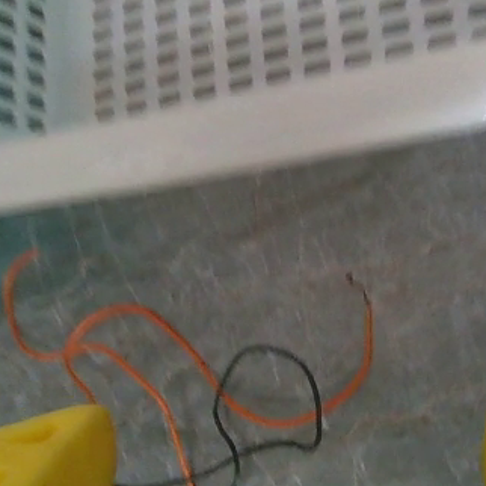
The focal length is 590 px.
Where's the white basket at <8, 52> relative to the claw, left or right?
left

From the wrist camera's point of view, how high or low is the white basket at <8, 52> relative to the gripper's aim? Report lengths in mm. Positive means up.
27

